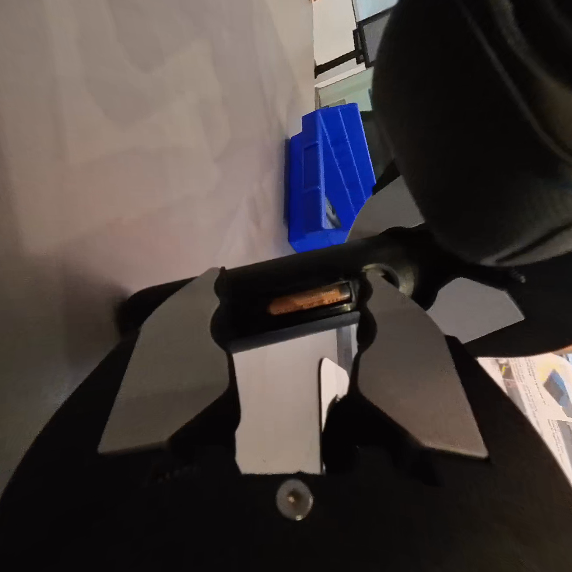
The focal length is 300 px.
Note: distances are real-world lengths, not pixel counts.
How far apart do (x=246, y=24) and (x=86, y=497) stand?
461mm

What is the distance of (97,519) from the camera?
50mm

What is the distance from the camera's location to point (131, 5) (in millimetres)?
186

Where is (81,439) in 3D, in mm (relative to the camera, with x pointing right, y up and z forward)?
(-42, -32, 62)

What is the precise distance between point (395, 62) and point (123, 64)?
0.618 ft

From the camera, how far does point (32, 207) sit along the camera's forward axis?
11.7cm

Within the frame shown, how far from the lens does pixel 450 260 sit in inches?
5.70

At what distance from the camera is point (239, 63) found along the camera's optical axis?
0.322 m

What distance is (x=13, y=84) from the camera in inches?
4.69

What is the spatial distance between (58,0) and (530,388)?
0.579 metres

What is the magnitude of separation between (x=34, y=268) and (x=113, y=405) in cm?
7.8

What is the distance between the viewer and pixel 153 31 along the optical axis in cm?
20.1

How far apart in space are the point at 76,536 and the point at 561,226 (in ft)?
0.281

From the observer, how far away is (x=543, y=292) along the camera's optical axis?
101 mm

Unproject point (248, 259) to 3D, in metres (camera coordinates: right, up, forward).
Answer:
(-0.032, 0.023, 0.268)

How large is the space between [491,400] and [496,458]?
1.5 centimetres

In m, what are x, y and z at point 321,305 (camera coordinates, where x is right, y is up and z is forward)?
(0.019, -0.010, 0.146)

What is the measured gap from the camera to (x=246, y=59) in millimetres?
344
